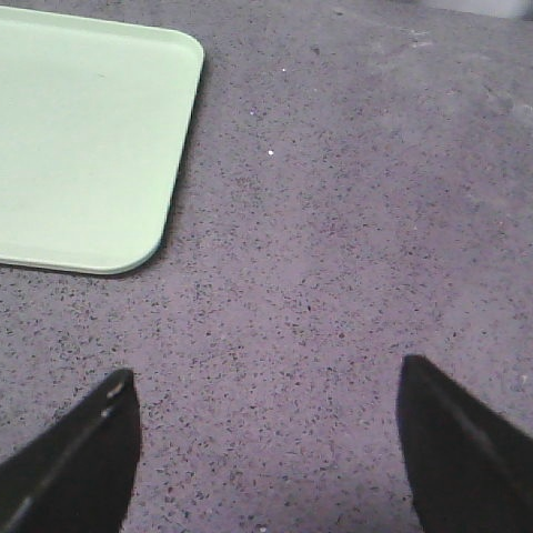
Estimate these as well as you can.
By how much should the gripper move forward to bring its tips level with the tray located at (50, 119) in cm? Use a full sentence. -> To be level with the tray, the gripper must still advance 33.9 centimeters.
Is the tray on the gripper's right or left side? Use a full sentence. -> Horizontally, the tray is offset from the gripper to the left.
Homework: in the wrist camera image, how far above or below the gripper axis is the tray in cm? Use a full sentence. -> In the tool frame, the up-or-down offset from the tool line to the tray is 1.8 centimeters up.
